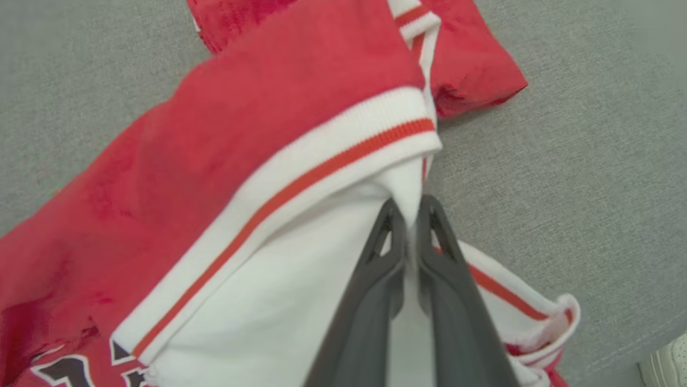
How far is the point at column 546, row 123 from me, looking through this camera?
About 220 millimeters from the camera.
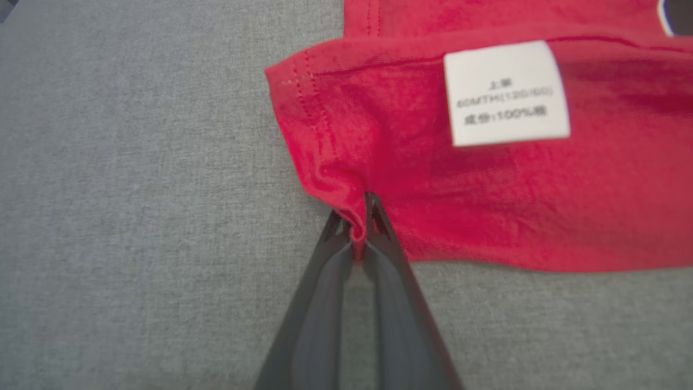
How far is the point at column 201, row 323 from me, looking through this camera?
About 91 millimeters from the camera.
